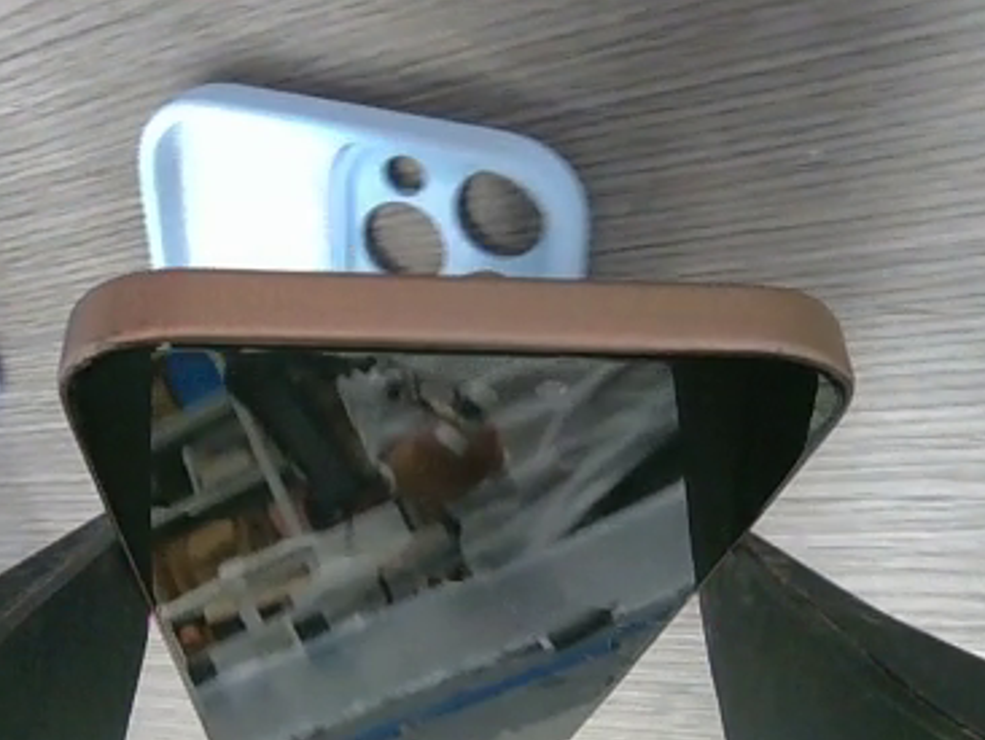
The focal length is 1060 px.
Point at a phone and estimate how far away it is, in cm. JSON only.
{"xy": [415, 509], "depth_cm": 11.6}
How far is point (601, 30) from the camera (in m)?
0.160
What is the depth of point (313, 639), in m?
0.151
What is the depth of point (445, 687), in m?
0.174
